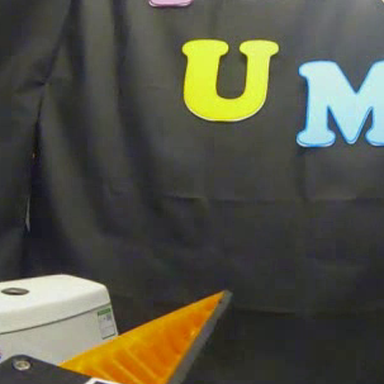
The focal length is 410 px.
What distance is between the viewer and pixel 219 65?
4.277ft

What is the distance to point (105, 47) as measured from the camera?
4.594ft

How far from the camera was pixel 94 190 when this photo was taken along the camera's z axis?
134.6 centimetres

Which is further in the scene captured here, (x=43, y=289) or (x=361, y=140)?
(x=361, y=140)

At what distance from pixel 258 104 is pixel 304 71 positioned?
18.5cm

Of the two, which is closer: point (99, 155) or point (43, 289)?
point (43, 289)

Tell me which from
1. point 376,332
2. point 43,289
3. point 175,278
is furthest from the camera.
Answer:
point 175,278

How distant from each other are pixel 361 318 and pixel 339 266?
188mm

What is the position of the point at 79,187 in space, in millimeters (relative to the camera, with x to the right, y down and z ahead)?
(-379, -1, 1353)

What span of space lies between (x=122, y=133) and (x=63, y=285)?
28.59 inches

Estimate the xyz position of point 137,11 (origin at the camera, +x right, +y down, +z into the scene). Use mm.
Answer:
(-247, -729, 1408)

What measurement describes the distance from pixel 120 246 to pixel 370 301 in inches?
30.33

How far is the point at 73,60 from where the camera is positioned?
4.648 feet

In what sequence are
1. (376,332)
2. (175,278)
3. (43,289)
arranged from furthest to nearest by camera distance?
(175,278), (376,332), (43,289)

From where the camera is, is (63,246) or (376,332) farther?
(63,246)

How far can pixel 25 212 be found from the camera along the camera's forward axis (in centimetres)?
134.6

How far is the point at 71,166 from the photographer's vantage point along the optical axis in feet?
4.469

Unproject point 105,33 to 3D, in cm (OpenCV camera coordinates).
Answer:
(-35.4, -62.6, 141.1)

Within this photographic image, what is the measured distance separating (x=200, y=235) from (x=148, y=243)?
179 mm

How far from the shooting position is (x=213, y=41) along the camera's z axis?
4.363 feet

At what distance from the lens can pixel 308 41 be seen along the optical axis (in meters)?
1.216

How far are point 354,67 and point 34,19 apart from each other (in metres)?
1.189

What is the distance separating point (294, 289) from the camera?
43.95 inches
